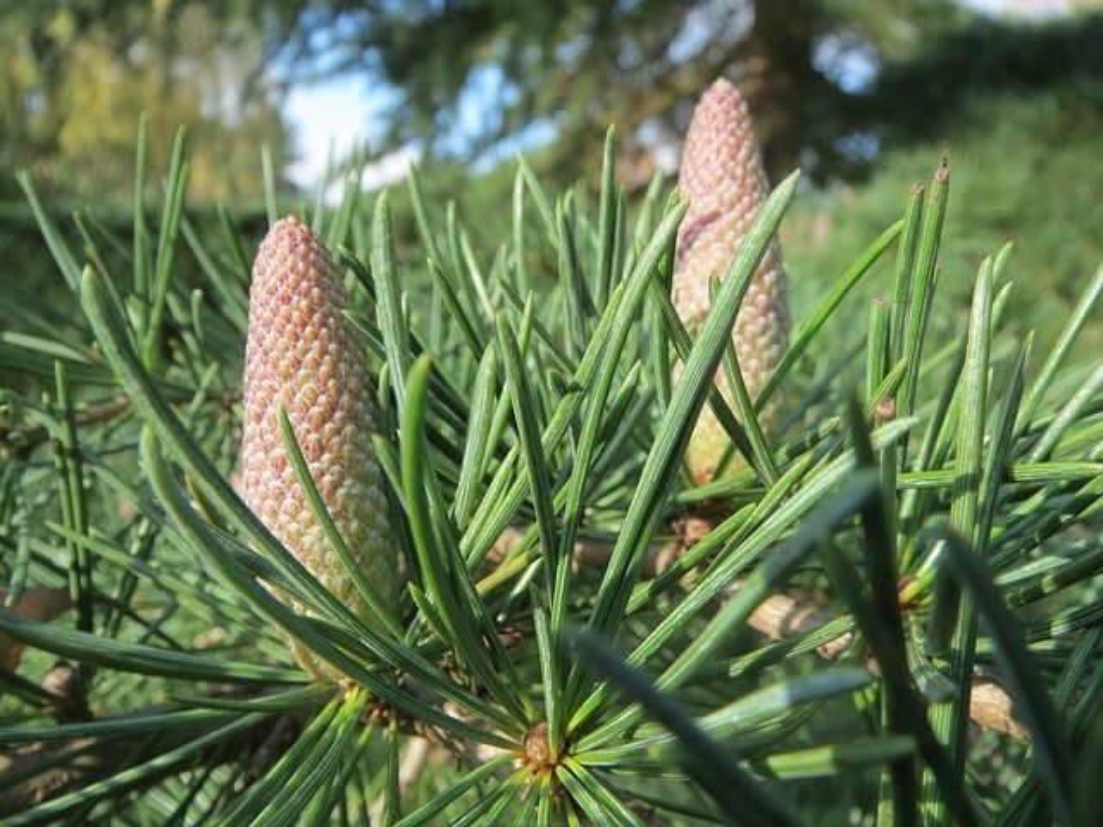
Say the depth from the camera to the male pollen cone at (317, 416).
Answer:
12.2 cm.
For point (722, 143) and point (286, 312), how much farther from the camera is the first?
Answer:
2.6 cm.
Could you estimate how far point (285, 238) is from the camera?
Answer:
12.4 cm.
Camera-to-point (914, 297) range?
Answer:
11.8 cm.
